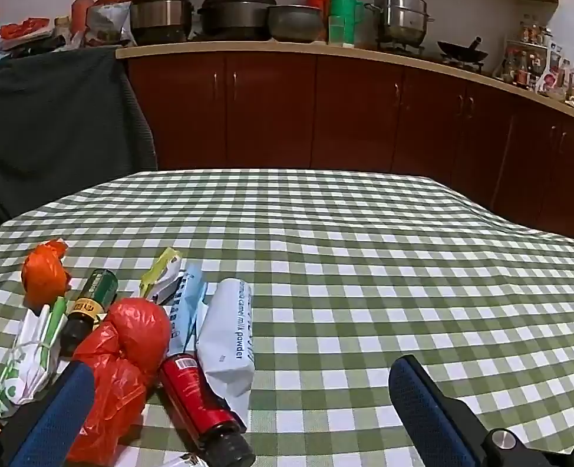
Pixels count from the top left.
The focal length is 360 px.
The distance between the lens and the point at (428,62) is 133 cm.
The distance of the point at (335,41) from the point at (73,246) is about 148 cm.
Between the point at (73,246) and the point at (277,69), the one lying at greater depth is the point at (277,69).
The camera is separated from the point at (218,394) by 16 cm.
